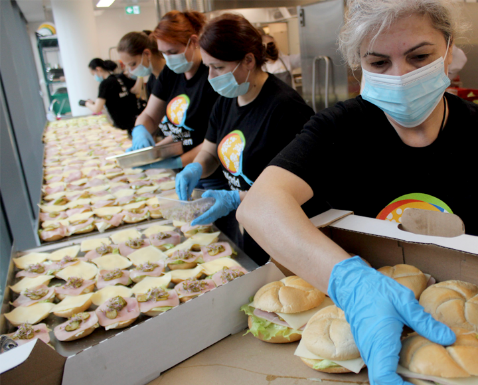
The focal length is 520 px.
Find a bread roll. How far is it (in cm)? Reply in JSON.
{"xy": [288, 296], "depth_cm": 82.2}
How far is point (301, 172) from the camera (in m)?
0.880
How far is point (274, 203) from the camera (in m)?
0.824
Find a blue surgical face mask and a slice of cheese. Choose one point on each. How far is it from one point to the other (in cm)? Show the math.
Blue surgical face mask: pixel (408, 92), depth: about 87.4 cm
Slice of cheese: pixel (345, 364), depth: about 72.8 cm
Difference across the image: about 42.8 cm
Depth difference = 87.4 - 72.8 = 14.6 cm
Straight-line distance = sqrt(difference across the image^2 + depth difference^2) = sqrt(42.8^2 + 14.6^2) = 45.2 cm
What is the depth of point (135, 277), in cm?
105.9
